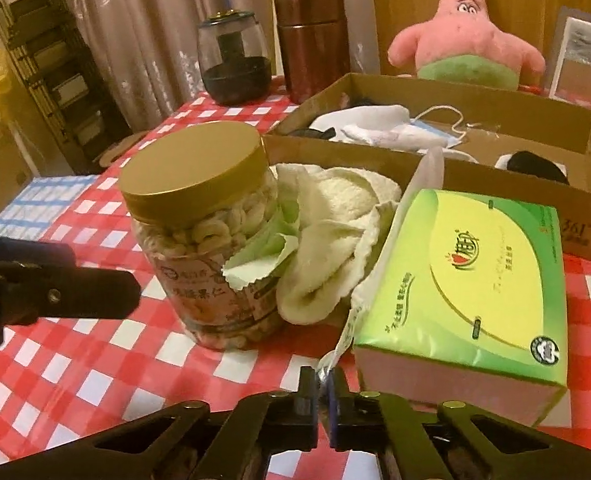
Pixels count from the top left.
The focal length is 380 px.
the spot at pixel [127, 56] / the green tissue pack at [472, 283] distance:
2216mm
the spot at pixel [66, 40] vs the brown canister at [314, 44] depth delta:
1262mm
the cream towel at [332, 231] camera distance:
278mm
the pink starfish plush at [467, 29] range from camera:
450mm
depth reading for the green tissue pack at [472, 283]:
169mm
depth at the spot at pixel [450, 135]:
448mm
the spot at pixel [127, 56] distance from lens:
1836mm
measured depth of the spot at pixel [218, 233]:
217mm
